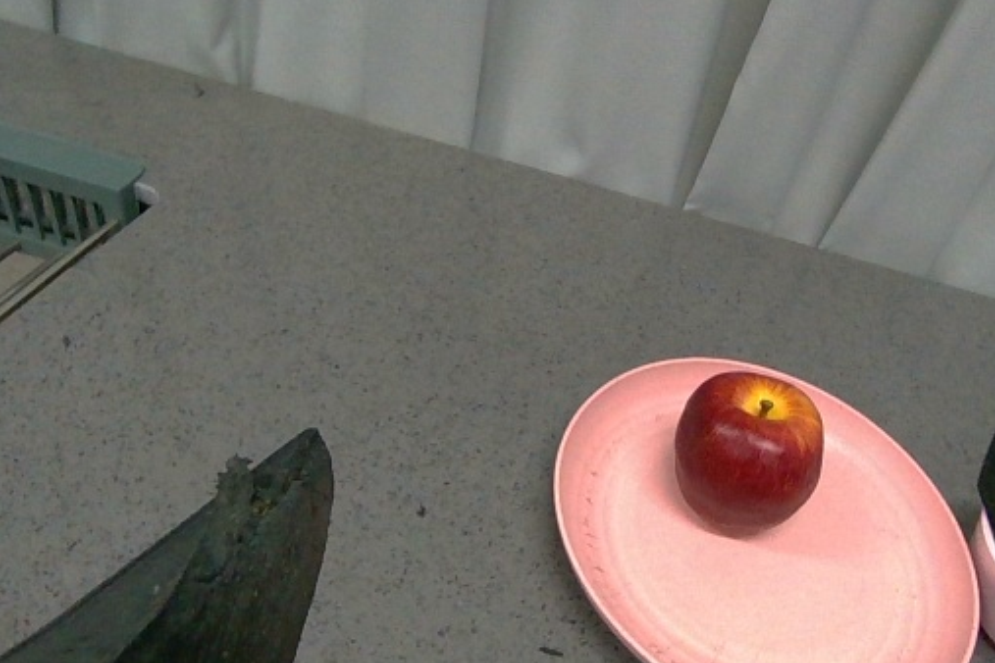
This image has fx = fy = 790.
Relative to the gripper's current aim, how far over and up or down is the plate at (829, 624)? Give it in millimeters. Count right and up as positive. (+115, -261)
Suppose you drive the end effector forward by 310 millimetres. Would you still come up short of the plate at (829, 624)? no
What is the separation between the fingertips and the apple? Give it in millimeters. 292
